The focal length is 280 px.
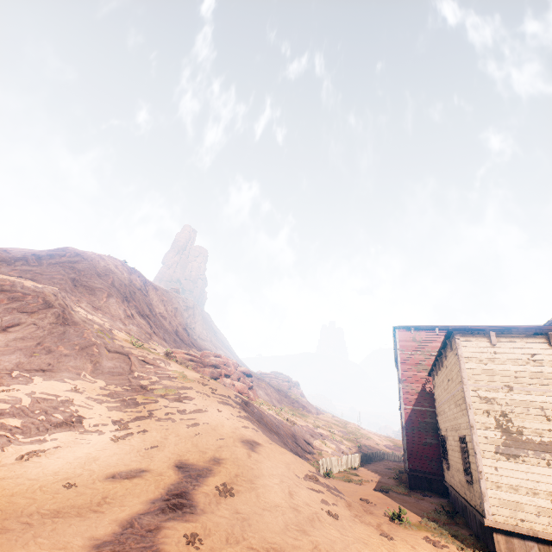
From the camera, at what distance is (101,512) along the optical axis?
6.88 meters

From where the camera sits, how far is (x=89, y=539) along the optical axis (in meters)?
5.82

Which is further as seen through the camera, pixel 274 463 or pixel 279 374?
pixel 279 374

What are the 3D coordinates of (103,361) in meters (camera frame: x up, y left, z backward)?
(-5.84, 11.77, -18.78)

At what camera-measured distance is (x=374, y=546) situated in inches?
315

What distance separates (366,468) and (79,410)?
2459cm

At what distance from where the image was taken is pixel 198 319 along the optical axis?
248ft

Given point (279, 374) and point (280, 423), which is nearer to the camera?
point (280, 423)

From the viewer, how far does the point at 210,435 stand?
12.9 m

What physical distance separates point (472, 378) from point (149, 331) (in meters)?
34.8

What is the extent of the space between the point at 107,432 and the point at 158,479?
4.79 meters

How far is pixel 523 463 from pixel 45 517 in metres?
13.7

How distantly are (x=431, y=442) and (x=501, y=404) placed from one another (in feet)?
38.3

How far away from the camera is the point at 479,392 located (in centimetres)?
1022

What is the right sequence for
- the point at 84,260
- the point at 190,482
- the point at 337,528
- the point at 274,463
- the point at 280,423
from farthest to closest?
1. the point at 84,260
2. the point at 280,423
3. the point at 274,463
4. the point at 190,482
5. the point at 337,528

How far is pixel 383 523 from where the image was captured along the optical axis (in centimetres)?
1029

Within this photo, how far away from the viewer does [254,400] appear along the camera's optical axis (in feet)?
111

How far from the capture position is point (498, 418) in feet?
31.8

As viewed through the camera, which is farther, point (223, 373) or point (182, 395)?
point (223, 373)

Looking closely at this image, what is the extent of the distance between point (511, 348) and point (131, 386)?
19470 mm

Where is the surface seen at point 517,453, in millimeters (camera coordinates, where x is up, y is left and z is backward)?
(-5860, -7970, -9125)

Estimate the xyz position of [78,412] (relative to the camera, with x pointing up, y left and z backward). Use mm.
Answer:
(-6466, 9322, -13055)

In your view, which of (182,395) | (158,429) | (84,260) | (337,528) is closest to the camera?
(337,528)
